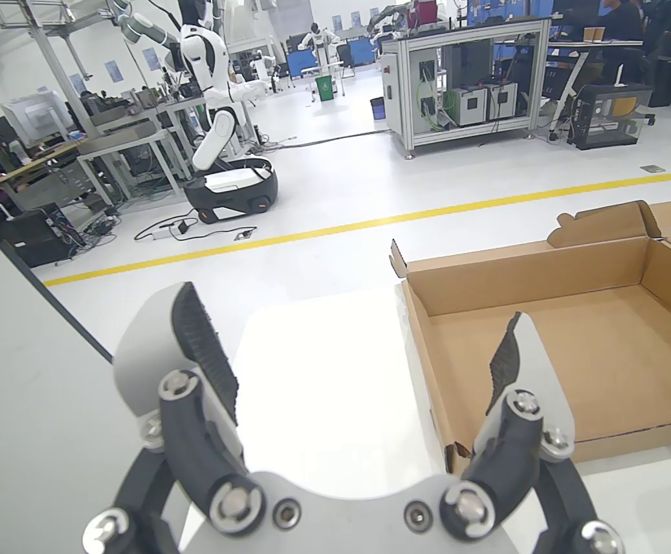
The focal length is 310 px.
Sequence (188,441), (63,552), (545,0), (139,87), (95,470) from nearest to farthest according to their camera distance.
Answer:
(188,441) < (63,552) < (95,470) < (545,0) < (139,87)

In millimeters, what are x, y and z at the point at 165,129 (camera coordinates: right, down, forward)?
(-1641, -1424, 3089)

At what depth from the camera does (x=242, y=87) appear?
2147 mm

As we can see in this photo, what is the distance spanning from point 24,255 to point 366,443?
3549 mm

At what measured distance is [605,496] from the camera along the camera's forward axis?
0.682ft

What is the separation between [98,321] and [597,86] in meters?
3.82

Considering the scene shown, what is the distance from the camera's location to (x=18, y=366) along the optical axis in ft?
1.28

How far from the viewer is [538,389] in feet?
0.27

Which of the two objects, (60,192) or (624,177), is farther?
(60,192)

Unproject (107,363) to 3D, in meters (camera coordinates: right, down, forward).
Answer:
(-0.398, 0.150, 0.534)

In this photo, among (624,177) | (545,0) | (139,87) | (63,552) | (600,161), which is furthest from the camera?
(139,87)

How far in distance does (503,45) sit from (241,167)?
283.0 cm

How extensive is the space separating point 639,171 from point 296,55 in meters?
6.28

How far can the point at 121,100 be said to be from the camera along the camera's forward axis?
366.1 cm

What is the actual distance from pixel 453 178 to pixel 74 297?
9.296ft

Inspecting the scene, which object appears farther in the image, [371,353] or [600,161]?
[600,161]

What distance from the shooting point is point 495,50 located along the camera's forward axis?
123.15 inches

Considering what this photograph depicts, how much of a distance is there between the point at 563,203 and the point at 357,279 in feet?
4.50

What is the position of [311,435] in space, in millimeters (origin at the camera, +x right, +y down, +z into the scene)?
(-25, 166, 314)

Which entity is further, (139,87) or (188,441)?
(139,87)

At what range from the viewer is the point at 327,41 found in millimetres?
5728

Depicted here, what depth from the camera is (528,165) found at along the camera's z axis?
7.618 ft

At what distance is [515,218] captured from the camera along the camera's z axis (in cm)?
180.1
